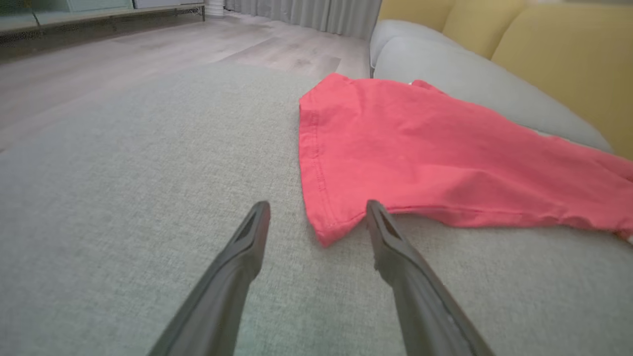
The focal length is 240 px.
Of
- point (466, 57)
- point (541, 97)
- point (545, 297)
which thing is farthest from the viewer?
point (466, 57)

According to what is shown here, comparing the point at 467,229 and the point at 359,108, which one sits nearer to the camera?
the point at 467,229

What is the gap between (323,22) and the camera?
3.11 metres

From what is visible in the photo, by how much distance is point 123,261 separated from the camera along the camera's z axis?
0.13 m

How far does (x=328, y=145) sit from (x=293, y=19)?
368.4cm

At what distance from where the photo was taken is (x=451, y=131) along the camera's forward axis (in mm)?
229

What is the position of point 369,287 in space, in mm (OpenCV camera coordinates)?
(30, 55, 136)

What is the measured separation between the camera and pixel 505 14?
1296mm

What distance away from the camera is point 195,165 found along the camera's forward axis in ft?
0.60

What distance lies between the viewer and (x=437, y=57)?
84.1cm

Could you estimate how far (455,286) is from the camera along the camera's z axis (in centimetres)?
14.3

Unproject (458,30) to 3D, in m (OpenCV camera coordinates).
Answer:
(1.120, -1.252, 1.853)

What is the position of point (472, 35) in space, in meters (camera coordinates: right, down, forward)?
(1.059, -1.046, 1.599)

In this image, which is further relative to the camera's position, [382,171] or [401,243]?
[382,171]

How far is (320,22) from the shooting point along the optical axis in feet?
10.24

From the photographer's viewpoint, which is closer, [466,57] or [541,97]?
[541,97]

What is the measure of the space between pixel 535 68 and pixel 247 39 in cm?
203.1

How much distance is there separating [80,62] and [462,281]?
70.76 inches

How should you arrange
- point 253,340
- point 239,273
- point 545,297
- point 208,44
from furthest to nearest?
point 208,44, point 545,297, point 253,340, point 239,273

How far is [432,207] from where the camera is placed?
161mm

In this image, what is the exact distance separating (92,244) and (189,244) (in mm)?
53

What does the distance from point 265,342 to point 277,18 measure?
3884 mm

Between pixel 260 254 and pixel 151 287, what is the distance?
78mm
